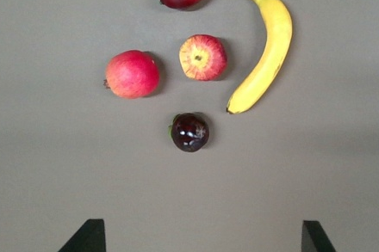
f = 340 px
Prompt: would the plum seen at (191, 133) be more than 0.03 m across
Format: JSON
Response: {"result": true}

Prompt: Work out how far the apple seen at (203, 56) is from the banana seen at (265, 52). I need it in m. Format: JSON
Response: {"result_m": 0.093}

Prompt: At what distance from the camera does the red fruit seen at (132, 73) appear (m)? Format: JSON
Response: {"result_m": 0.493}

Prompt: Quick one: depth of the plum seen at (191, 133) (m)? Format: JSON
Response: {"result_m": 0.511}

